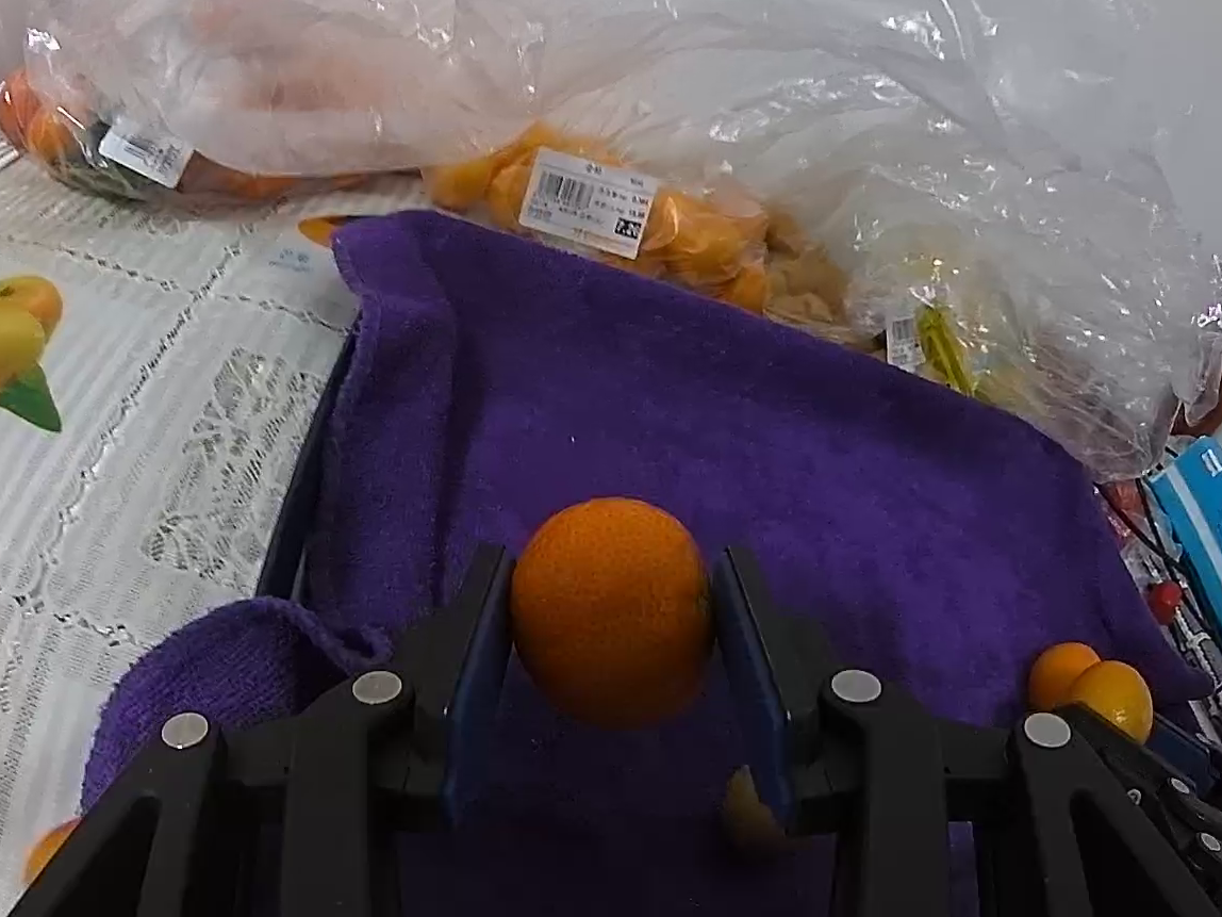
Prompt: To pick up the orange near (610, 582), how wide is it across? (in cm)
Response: It measures about 3.4 cm.

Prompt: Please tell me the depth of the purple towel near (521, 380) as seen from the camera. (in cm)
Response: Estimated at 21.2 cm.

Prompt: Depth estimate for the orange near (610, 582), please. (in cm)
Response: The orange near (610, 582) sits about 10.3 cm away.

